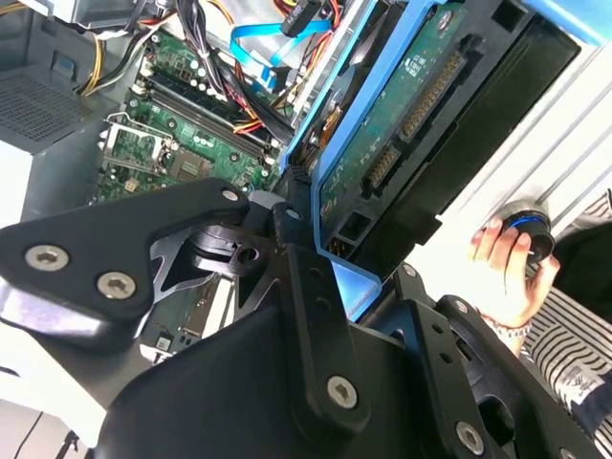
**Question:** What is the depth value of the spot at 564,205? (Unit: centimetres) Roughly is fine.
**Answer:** ~47 centimetres.

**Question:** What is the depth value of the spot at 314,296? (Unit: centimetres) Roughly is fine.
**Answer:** ~8 centimetres.

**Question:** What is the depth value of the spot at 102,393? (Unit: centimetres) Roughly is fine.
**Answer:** ~6 centimetres.

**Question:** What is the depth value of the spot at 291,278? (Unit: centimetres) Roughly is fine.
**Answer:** ~9 centimetres.

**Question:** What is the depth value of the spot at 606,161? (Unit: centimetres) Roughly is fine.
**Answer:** ~44 centimetres.

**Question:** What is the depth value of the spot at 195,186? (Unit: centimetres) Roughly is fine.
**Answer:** ~10 centimetres.

